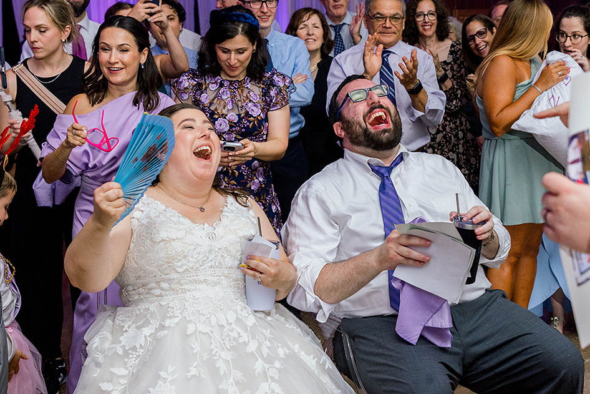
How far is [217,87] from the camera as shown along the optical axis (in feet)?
10.5

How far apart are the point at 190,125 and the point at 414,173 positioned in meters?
0.78

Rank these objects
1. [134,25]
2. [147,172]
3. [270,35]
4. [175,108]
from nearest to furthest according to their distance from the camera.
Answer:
[147,172], [175,108], [134,25], [270,35]

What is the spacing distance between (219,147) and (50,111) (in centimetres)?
129

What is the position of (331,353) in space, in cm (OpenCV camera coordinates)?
(12, 51, 245)

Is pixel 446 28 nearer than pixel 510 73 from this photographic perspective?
No

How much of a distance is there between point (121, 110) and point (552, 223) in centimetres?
216

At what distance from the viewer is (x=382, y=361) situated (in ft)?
7.11

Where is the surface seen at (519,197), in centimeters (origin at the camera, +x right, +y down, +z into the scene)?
(105, 0, 341)

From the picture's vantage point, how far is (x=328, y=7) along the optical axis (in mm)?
5339

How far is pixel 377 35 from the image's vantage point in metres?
3.73

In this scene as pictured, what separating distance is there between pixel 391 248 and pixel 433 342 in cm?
38

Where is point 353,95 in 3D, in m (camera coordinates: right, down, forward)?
(0.20, -0.34, 2.53)

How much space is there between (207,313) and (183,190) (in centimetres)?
39

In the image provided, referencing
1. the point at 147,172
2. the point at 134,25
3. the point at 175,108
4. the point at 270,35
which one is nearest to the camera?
the point at 147,172

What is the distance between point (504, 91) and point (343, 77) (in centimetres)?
98

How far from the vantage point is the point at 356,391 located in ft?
7.37

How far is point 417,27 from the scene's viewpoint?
179 inches

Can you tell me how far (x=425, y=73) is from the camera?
404 cm

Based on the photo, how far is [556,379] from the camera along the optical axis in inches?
82.0

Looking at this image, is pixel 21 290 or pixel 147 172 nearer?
pixel 147 172

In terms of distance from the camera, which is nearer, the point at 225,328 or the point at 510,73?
the point at 225,328

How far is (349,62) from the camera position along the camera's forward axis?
13.1 ft
